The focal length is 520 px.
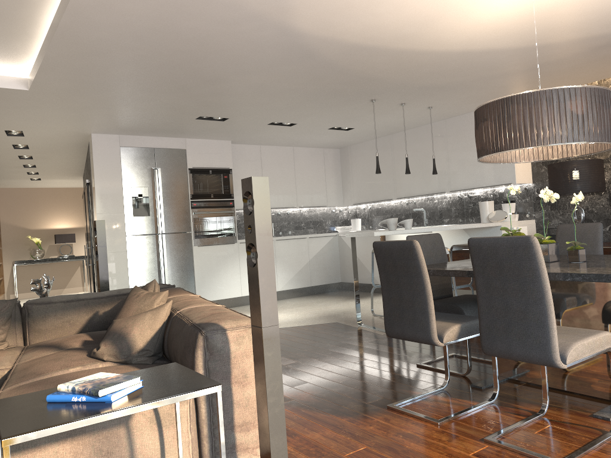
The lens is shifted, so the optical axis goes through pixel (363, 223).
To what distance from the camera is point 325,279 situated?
881cm

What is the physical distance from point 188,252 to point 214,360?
5475 mm

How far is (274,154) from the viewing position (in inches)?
339

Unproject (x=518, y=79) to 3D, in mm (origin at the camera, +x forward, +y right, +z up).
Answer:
(5559, 1649, 1528)

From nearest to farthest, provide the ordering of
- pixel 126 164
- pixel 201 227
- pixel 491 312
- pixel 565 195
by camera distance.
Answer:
pixel 491 312 → pixel 565 195 → pixel 126 164 → pixel 201 227

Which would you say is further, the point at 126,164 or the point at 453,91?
the point at 126,164

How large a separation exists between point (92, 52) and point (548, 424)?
13.0 ft

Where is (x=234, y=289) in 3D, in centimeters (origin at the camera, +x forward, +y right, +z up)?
(780, -192, -98)

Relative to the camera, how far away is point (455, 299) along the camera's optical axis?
3765 mm

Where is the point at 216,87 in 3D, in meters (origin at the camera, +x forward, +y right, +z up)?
(5.07, -1.41, 1.32)

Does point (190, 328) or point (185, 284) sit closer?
point (190, 328)

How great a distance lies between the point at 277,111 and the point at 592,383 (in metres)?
4.59

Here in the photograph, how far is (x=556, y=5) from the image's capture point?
12.0ft

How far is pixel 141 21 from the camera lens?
3.45 m

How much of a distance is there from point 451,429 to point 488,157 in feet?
5.19

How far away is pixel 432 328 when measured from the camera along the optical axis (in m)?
2.73

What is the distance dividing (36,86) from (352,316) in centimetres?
395

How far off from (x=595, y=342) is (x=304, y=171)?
7.06 m

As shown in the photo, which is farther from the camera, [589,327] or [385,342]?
[385,342]

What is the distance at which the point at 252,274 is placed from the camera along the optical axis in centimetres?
205

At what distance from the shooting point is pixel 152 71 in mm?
4460

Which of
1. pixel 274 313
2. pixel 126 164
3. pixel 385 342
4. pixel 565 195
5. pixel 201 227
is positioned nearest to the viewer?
pixel 274 313

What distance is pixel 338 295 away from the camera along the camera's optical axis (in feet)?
27.5
